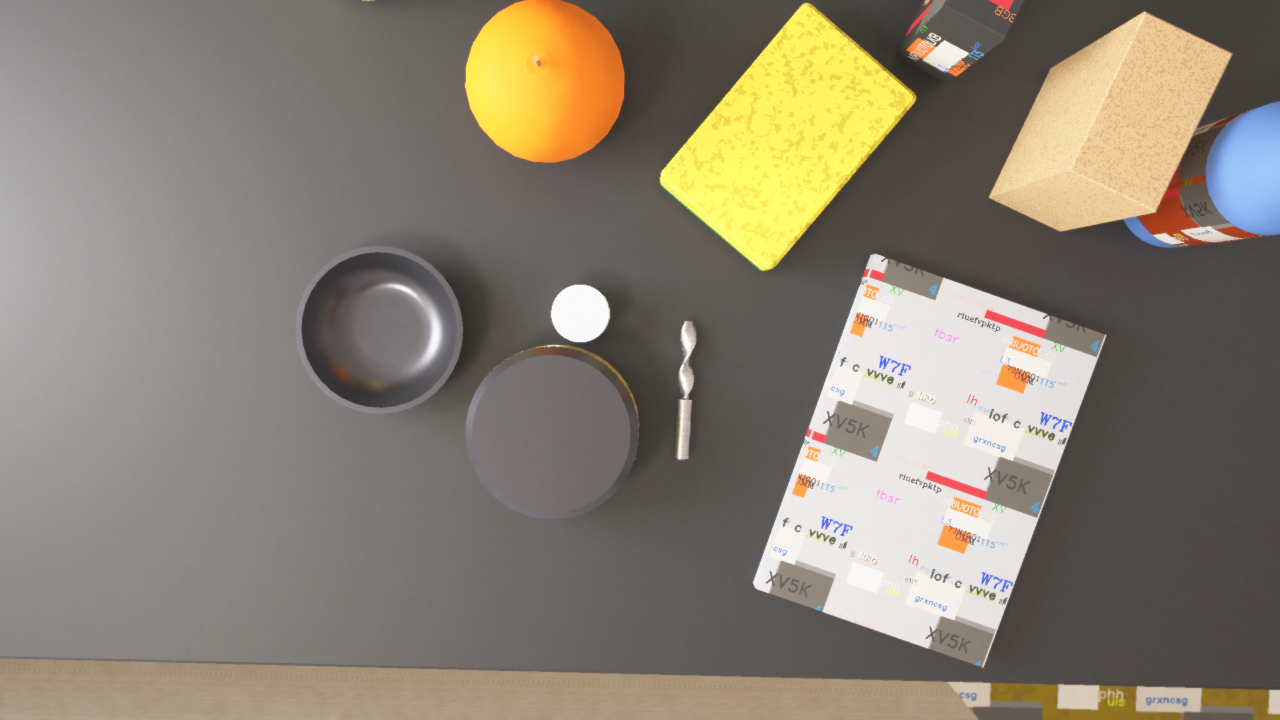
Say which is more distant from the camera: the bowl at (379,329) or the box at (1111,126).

The bowl

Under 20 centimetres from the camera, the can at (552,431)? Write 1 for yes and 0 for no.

0

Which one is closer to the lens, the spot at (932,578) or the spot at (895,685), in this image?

The spot at (932,578)

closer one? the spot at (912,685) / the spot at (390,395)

The spot at (390,395)

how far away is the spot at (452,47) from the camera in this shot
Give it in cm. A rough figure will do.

52 centimetres

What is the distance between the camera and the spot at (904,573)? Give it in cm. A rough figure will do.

52 centimetres

